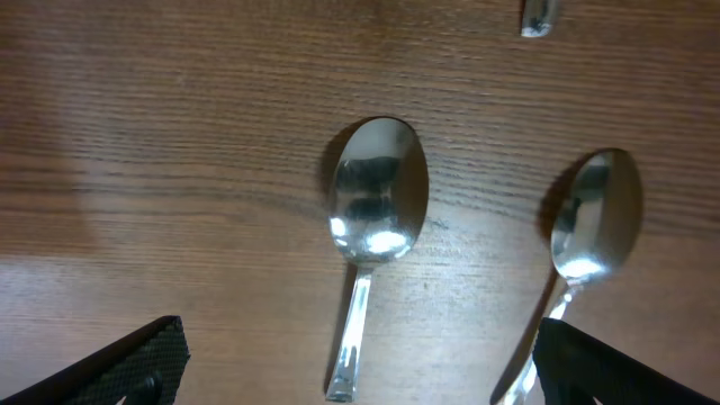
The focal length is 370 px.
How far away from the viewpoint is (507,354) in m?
0.22

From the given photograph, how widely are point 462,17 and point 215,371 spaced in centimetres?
23.2

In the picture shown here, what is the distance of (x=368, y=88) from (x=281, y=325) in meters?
0.14

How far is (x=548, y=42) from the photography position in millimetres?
140

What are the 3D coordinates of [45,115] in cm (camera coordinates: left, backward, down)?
(12.6, -14.7, -3.5)

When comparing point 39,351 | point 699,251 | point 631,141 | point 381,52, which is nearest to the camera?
point 381,52

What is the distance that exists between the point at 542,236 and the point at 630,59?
85 mm

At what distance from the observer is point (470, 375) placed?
23.2 cm

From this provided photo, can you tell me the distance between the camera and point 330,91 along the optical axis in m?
0.15

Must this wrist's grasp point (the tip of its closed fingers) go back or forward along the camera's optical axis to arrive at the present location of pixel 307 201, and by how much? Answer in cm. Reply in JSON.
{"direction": "forward", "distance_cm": 7.4}

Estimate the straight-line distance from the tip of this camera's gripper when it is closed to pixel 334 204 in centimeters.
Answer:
7.5

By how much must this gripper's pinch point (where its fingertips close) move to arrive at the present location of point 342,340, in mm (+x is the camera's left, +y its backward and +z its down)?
(8, -115, 45)

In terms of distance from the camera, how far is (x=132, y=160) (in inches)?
6.18

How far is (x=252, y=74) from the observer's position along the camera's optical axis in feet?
0.47

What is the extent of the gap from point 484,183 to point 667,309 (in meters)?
0.15

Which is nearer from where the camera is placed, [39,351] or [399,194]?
[399,194]

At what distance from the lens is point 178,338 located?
0.09 meters

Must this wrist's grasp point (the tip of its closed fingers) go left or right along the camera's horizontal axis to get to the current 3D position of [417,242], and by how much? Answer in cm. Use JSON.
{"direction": "right", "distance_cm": 3.1}

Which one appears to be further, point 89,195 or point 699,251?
point 699,251

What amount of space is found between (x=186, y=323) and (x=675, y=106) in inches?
10.24

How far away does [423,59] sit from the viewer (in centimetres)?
14.1

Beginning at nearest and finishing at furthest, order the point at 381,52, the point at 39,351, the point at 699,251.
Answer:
the point at 381,52 < the point at 699,251 < the point at 39,351

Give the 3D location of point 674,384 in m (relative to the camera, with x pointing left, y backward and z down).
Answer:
(-0.053, -0.061, 0.031)

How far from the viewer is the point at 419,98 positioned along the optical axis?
148mm

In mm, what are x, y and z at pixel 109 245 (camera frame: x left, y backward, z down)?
(121, -178, 22)

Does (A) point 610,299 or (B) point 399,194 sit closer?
(B) point 399,194

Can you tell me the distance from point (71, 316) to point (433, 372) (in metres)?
0.21
